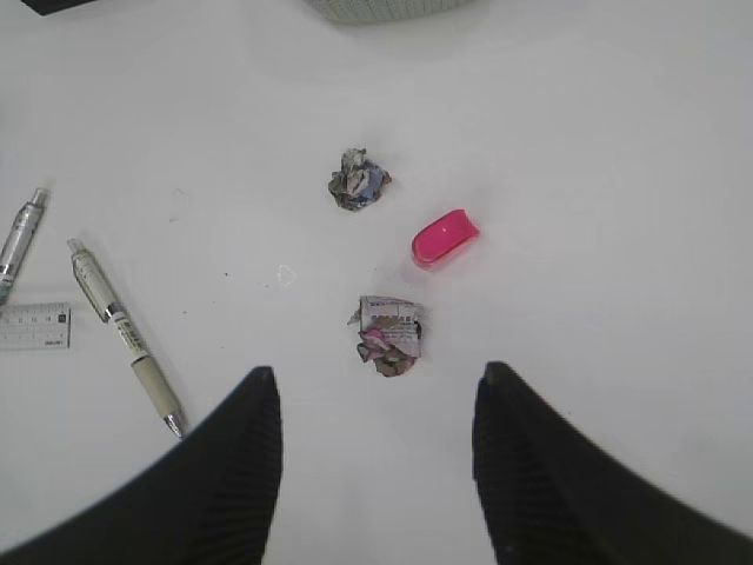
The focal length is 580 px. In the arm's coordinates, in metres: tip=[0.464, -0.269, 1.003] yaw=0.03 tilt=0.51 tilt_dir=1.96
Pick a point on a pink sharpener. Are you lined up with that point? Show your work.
Pink sharpener: pixel (444, 236)
Going straight down, the gripper lands at: (438, 320)
Error right in the image ≈ 0.005 m
Error up in the image ≈ 0.047 m
Image right, in the arm's axes = (cos(yaw), sin(yaw)) = (cos(0.03), sin(0.03)) = (1.000, 0.030)
Image up, in the arm's axes = (-sin(yaw), cos(yaw)) = (-0.030, 1.000)
Move = error right × image right + error up × image up = 0.005 × (1.000, 0.030) + 0.047 × (-0.030, 1.000) = (0.004, 0.047) m
New position = tip + move = (0.464, -0.269) + (0.004, 0.047) = (0.468, -0.222) m
Length of the move = √(0.004² + 0.047²) = 0.047 m
Lined up (within 0.02 m)? 0.047 ≥ 0.02, so no
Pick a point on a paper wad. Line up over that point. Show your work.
Paper wad: pixel (388, 333)
Going straight down, the gripper lands at: (438, 320)
Error right in the image ≈ -0.025 m
Error up in the image ≈ -0.006 m
Image right, in the arm's axes = (cos(yaw), sin(yaw)) = (cos(0.03), sin(0.03)) = (1.000, 0.030)
Image up, in the arm's axes = (-sin(yaw), cos(yaw)) = (-0.030, 1.000)
Move = error right × image right + error up × image up = -0.025 × (1.000, 0.030) + (-0.006) × (-0.030, 1.000) = (-0.025, -0.007) m
New position = tip + move = (0.464, -0.269) + (-0.025, -0.007) = (0.439, -0.276) m
Length of the move = √((-0.025)² + (-0.007)²) = 0.026 m
Already lined up (within 0.02 m)? 0.026 ≥ 0.02, so no
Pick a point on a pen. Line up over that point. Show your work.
Pen: pixel (124, 336)
Going straight down, the gripper lands at: (438, 320)
Error right in the image ≈ -0.194 m
Error up in the image ≈ -0.009 m
Image right, in the arm's axes = (cos(yaw), sin(yaw)) = (cos(0.03), sin(0.03)) = (1.000, 0.030)
Image up, in the arm's axes = (-sin(yaw), cos(yaw)) = (-0.030, 1.000)
Move = error right × image right + error up × image up = -0.194 × (1.000, 0.030) + (-0.009) × (-0.030, 1.000) = (-0.194, -0.015) m
New position = tip + move = (0.464, -0.269) + (-0.194, -0.015) = (0.270, -0.284) m
Length of the move = √((-0.194)² + (-0.015)²) = 0.195 m
Already lined up (within 0.02 m)? 0.195 ≥ 0.02, so no
